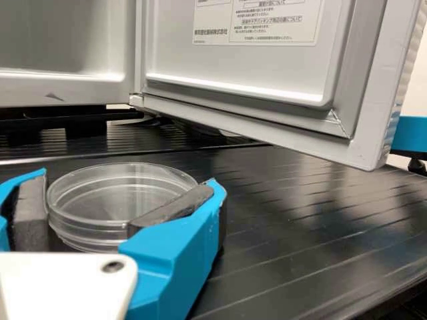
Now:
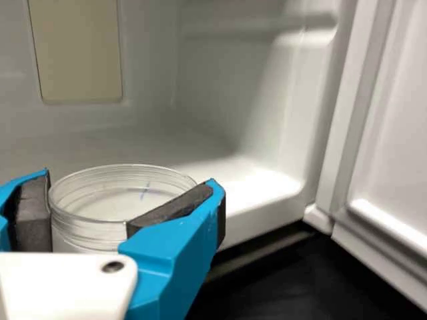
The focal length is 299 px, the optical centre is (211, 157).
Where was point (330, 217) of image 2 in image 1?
[142, 94]
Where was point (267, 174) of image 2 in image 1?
[102, 75]
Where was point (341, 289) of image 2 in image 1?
[150, 136]
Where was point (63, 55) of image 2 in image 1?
out of view
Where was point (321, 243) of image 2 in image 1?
[146, 127]
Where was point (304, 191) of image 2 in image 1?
[126, 81]
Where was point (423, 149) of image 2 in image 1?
[168, 28]
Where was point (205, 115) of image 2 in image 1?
[59, 47]
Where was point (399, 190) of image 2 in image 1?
[164, 57]
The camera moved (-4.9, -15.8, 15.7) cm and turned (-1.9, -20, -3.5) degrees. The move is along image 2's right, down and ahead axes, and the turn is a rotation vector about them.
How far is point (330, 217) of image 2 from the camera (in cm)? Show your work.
Match in image 1: (142, 94)
Lens distortion: small
Corrected for the turn = (142, 94) rotated by (1.9, 20, 3.5) degrees = (252, 84)
Parallax in y = 84 − 217 = -133 px
Pixels from centre = 84 − 157 = -73 px
Depth = (focal length × move down − pixels from centre × move ahead) / parallax = (299 × (-15.8) − (-73) × 15.7) / (-133) = (-4724.2 − (-1146.1)) / (-133) = -3578.1 / (-133) = 26.9 cm
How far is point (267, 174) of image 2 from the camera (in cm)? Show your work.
Match in image 1: (102, 75)
Lens distortion: small
Corrected for the turn = (102, 75) rotated by (1.9, 20, 3.5) degrees = (215, 66)
Parallax in y = 66 − 174 = -108 px
Pixels from centre = 66 − 157 = -91 px
Depth = (focal length × move down − pixels from centre × move ahead) / parallax = (299 × (-15.8) − (-91) × 15.7) / (-108) = (-4724.2 − (-1428.7)) / (-108) = -3295.5 / (-108) = 30.5 cm
